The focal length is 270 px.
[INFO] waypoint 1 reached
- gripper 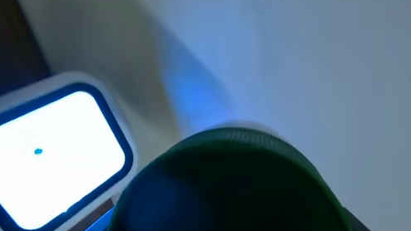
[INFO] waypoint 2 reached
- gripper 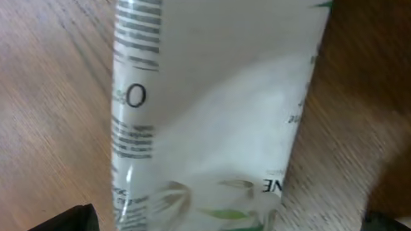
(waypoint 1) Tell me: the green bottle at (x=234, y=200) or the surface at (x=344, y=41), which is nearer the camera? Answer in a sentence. That would be the green bottle at (x=234, y=200).
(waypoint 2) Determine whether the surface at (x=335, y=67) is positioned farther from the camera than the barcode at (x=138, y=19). Yep.
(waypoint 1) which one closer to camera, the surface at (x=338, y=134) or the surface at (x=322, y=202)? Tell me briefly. The surface at (x=322, y=202), I think.
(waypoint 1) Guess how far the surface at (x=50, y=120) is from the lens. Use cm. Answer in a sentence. It's roughly 17.4 centimeters from the lens.
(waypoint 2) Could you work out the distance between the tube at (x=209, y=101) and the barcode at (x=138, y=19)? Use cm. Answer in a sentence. The distance is about 2.6 centimeters.
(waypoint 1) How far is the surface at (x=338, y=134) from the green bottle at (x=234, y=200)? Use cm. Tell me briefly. Roughly 13.9 centimeters.
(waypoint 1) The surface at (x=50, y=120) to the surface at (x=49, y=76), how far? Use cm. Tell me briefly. Close to 10.8 centimeters.
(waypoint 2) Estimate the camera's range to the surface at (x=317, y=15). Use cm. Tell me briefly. 6.8 centimeters, roughly.
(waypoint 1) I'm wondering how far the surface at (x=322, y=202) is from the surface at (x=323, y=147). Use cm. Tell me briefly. roughly 13.3 centimeters
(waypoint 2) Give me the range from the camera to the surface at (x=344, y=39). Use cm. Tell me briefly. Maybe 8.4 centimeters.
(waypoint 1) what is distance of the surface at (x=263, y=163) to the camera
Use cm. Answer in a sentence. It's roughly 6.2 centimeters from the lens.
